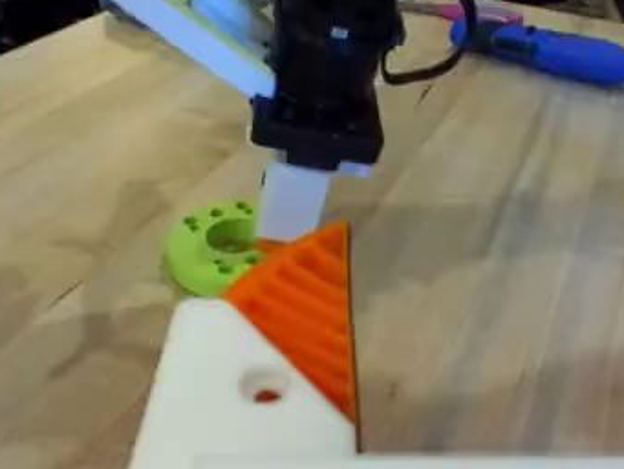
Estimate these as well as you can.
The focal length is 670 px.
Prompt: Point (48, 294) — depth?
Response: Approx. 0.427 m

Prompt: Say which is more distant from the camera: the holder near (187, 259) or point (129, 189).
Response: Point (129, 189)

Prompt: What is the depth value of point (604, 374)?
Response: Approx. 0.383 m

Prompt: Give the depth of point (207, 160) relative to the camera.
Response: Approx. 0.560 m

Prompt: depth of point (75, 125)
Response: Approx. 0.602 m

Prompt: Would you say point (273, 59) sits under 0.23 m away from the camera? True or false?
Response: False

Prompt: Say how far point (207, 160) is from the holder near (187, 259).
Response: Approx. 0.153 m

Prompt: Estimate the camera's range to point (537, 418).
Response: Approx. 0.357 m

